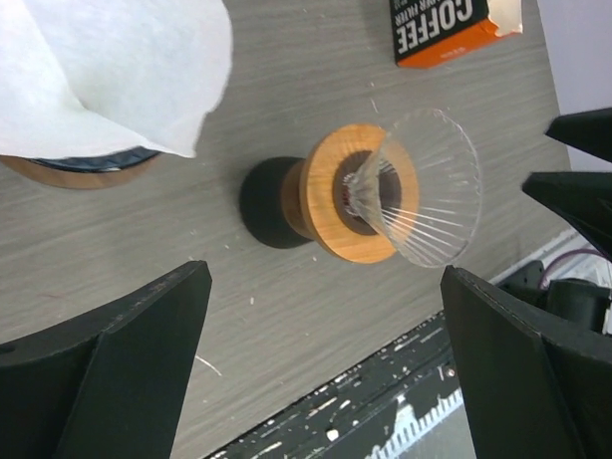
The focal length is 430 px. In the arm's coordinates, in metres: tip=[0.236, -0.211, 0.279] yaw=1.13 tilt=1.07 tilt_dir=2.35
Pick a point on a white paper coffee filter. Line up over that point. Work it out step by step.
White paper coffee filter: pixel (77, 61)
Going straight down, the gripper lands at: (162, 267)
Error right in the image ≈ -0.076 m
Error up in the image ≈ 0.101 m
Image right, in the arm's axes = (cos(yaw), sin(yaw)) = (cos(1.13), sin(1.13)) = (0.427, 0.904)
Image up, in the arm's axes = (-sin(yaw), cos(yaw)) = (-0.904, 0.427)
Move = error right * image right + error up * image up = -0.076 * (0.427, 0.904) + 0.101 * (-0.904, 0.427) = (-0.124, -0.026) m
Goal = tip + move = (0.236, -0.211) + (-0.124, -0.026) = (0.112, -0.237) m
Distance to move = sqrt((-0.124)^2 + (-0.026)^2) = 0.127 m
Lined up before the move (within 0.02 m)? 0.127 >= 0.02, so no
